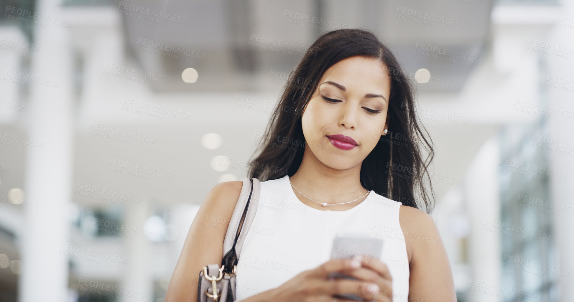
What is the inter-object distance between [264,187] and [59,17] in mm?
6089

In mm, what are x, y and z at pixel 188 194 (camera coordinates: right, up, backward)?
(-2585, -1134, -11945)

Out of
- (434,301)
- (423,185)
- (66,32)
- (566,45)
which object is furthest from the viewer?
(66,32)

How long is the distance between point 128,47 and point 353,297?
21.2 ft

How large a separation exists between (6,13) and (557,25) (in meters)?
7.42

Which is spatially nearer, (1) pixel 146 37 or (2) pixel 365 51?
(2) pixel 365 51

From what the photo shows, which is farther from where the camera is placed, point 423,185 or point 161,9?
point 161,9

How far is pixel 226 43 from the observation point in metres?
6.64

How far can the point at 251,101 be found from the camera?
8.52 meters

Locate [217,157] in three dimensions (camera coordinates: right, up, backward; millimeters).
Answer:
(-1552, -147, -10109)

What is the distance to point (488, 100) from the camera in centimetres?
776

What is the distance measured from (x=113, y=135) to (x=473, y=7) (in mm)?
6605

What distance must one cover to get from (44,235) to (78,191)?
1.48 meters

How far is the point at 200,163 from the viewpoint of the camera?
10273mm

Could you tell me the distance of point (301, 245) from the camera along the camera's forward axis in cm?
161

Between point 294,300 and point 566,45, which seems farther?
point 566,45

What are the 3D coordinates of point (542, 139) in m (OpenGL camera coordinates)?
(3.74, 0.16, -6.66)

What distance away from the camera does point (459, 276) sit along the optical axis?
1562 cm

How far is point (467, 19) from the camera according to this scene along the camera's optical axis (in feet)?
19.3

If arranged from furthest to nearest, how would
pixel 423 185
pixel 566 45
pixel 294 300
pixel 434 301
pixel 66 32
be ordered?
pixel 66 32 > pixel 566 45 > pixel 423 185 > pixel 434 301 > pixel 294 300

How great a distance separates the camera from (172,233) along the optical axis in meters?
13.1

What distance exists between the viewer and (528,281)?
7766 millimetres

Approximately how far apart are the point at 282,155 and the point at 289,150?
0.04 m
